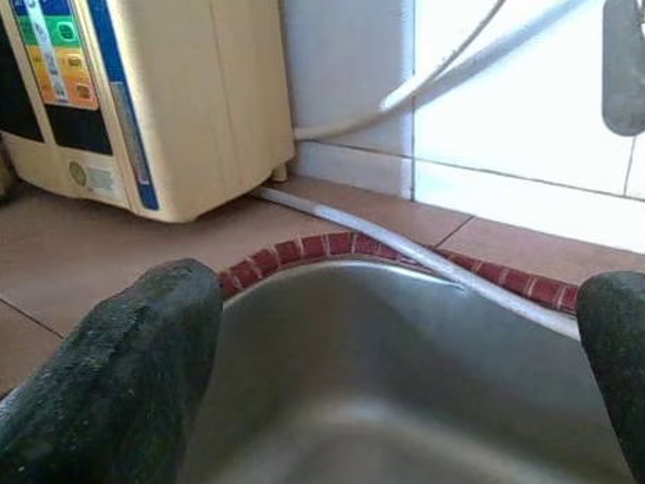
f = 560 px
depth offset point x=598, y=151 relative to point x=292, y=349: -0.07 m
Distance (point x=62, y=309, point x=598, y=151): 0.36 m
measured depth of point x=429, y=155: 0.43 m
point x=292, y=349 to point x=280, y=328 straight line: 0.02 m
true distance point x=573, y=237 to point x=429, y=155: 0.13 m
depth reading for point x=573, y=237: 0.38 m
